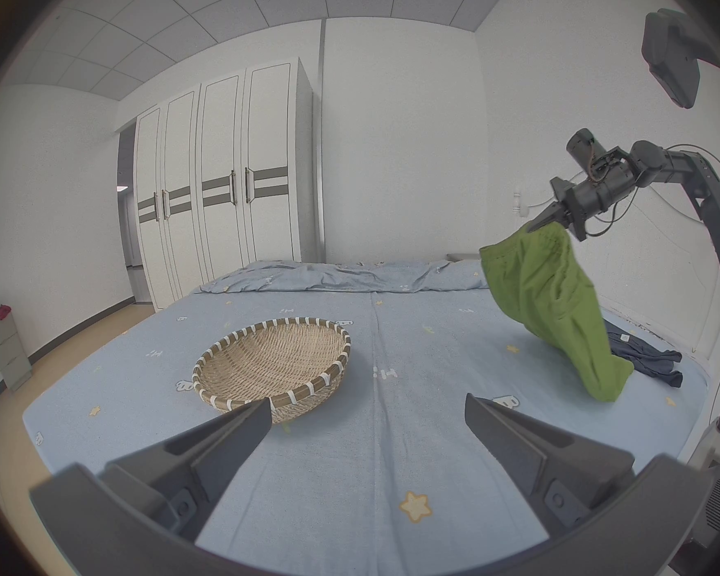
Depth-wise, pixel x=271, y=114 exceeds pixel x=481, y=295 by 0.31 m.
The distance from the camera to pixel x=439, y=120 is 1.54 m.
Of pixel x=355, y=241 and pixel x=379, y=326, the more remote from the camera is pixel x=355, y=241.
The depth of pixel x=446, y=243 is 1.87 m.
